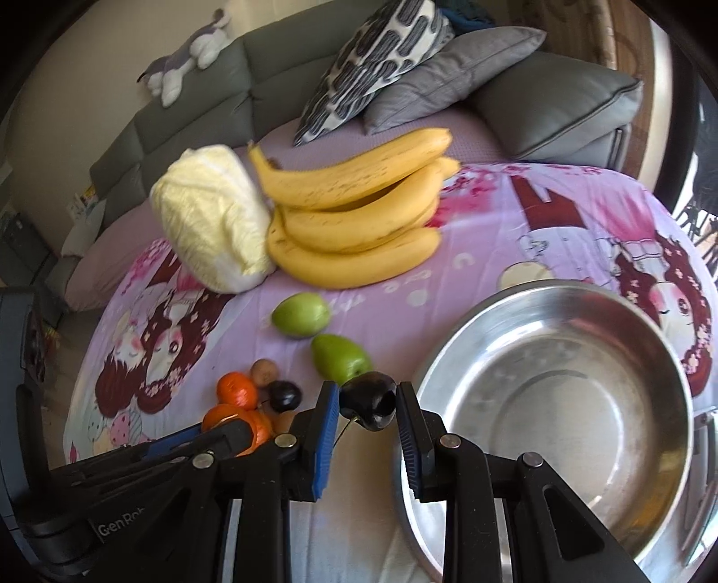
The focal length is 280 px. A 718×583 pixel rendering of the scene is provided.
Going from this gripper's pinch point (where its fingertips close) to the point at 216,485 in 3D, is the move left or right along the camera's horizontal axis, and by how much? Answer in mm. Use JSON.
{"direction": "left", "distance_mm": 43}

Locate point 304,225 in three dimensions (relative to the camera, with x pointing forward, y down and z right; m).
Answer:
(0.233, -0.081, -0.053)

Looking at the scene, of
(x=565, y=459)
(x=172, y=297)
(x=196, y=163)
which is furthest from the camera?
(x=172, y=297)

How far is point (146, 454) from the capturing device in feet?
0.355

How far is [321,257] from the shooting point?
250 millimetres

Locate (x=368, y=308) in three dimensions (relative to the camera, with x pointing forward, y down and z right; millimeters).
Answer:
(244, -7, 4)

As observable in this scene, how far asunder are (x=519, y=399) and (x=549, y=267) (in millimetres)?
127

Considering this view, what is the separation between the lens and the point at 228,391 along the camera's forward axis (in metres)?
0.196

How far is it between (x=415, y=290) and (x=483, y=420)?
124 mm

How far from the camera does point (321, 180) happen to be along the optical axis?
21.1cm

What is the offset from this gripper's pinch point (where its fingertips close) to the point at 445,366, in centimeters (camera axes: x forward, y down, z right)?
(4.4, -0.4, 5.2)

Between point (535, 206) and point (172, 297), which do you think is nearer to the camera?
point (535, 206)

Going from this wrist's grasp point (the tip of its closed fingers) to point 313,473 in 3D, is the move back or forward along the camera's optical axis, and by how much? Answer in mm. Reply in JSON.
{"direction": "back", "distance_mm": 61}

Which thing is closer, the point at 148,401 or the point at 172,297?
the point at 148,401

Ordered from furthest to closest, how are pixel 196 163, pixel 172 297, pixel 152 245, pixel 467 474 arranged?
pixel 152 245, pixel 172 297, pixel 196 163, pixel 467 474

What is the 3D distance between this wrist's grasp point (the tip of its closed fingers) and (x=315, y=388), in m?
0.099

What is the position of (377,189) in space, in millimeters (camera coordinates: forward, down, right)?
(228, -113, 12)

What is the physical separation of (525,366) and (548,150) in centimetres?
34.8

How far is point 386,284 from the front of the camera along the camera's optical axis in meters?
0.255

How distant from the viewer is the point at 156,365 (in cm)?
28.5

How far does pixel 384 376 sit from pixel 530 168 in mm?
371

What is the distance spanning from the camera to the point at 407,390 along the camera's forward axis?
112 mm

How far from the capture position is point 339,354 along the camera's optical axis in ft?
0.639

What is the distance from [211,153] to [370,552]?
328mm

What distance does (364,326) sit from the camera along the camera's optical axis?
0.235m

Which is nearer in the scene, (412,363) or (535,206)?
(412,363)

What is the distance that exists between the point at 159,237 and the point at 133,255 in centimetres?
12.5
